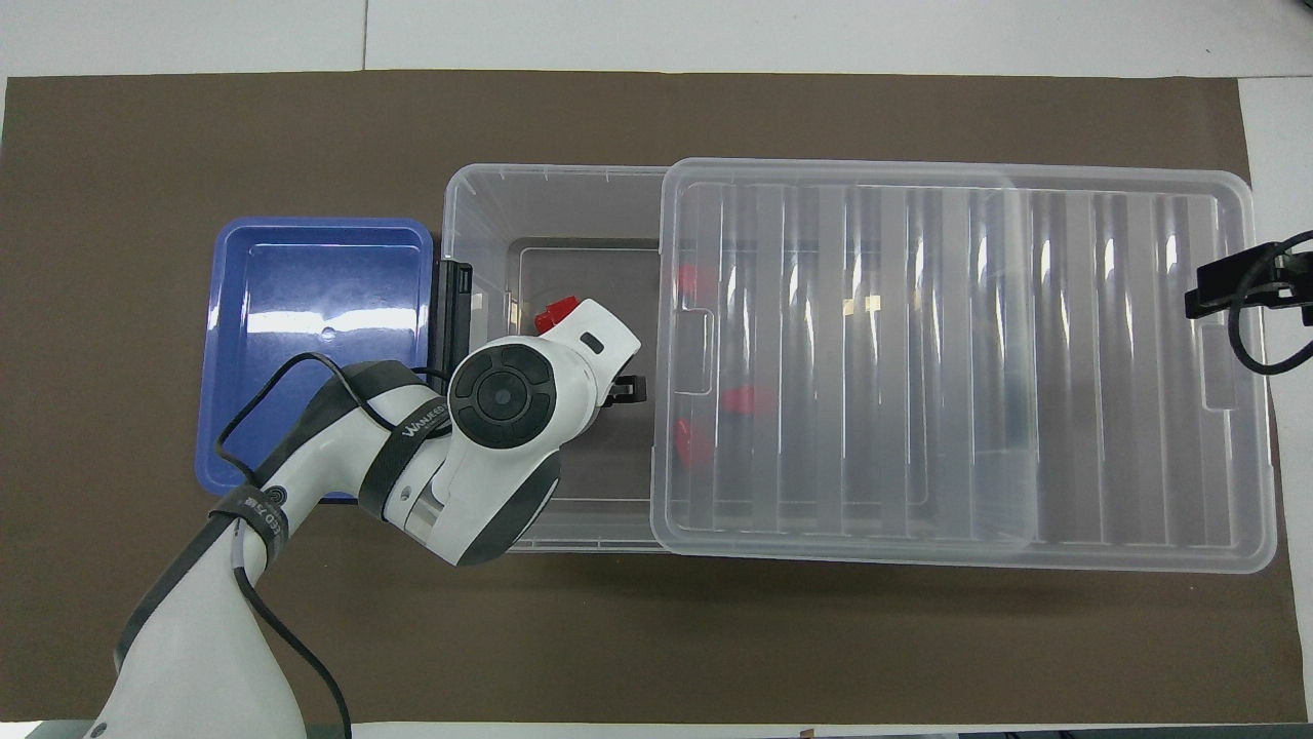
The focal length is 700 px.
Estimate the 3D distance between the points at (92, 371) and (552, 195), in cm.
59.8
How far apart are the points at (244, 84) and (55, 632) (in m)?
0.700
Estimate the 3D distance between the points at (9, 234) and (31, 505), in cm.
34.0
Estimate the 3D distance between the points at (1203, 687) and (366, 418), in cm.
95.8
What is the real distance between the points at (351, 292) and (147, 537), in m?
0.375
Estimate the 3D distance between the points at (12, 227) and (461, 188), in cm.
63.4
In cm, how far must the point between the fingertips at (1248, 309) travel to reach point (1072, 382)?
16.1
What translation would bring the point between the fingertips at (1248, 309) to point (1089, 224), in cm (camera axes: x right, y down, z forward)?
-2.7, -9.8, 15.5
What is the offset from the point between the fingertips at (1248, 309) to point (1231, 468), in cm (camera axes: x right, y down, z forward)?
8.2, 13.9, 11.6
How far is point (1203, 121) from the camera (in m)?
0.888
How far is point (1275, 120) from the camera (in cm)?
89.1
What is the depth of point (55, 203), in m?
0.885
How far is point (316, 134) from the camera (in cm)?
88.9
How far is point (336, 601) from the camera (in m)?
0.817
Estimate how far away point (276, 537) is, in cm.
44.7
